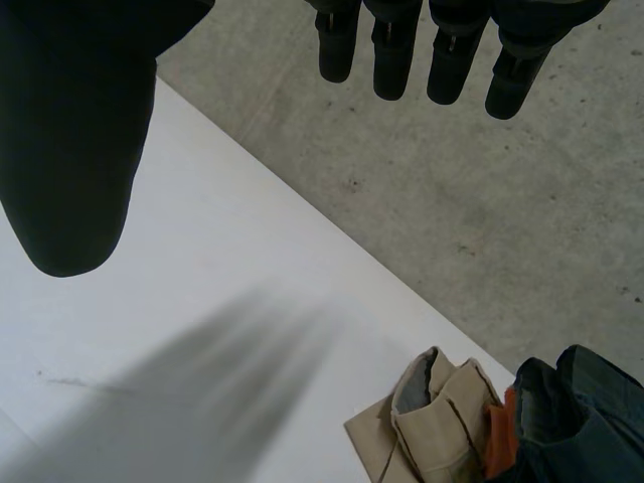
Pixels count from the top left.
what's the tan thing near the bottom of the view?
folded piece of fabric
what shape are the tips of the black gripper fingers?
The fingertips are rounded at the ends.
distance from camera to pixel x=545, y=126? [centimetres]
55.8 cm
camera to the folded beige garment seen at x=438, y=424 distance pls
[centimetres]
25.9 cm
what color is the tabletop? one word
White
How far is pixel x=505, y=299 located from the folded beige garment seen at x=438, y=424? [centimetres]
42.8 cm
